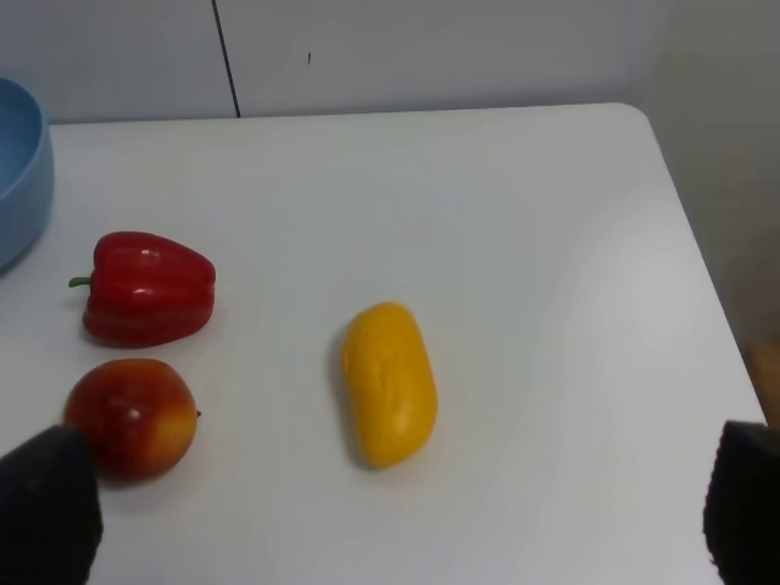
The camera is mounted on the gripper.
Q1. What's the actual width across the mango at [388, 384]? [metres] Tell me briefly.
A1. The width across the mango at [388, 384] works out to 0.061 metres.

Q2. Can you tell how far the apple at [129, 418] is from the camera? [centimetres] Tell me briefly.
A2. The apple at [129, 418] is at a depth of 43.5 centimetres.

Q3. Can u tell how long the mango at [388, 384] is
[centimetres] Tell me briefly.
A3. The overall length of the mango at [388, 384] works out to 11.1 centimetres.

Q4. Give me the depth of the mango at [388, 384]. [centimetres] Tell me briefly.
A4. The mango at [388, 384] lies at roughly 47.1 centimetres from the camera.

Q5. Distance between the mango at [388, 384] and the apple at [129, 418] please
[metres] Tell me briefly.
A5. Measured point to point, the mango at [388, 384] and the apple at [129, 418] are 0.157 metres apart.

